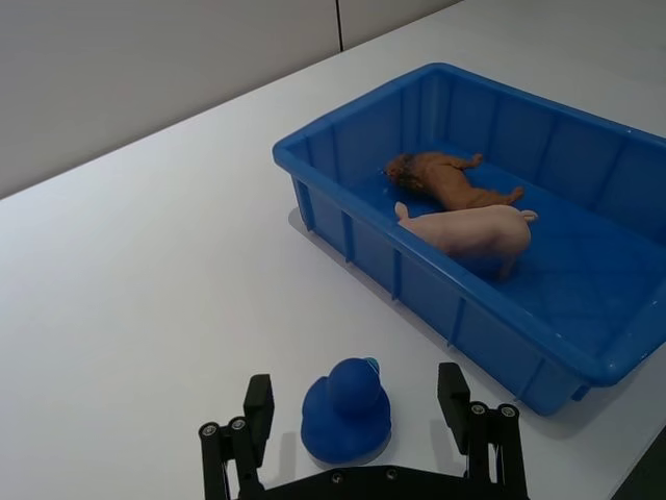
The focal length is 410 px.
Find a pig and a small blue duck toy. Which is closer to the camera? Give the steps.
Pig: at (495, 229), depth ≈ 24.1 cm
Small blue duck toy: at (346, 429), depth ≈ 19.2 cm
Depths: 19.2 < 24.1
Closer to the camera: small blue duck toy
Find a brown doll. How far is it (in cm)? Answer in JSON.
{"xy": [433, 174], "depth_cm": 30.5}
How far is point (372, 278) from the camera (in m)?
0.286
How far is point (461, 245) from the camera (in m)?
0.248
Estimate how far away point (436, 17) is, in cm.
62.0
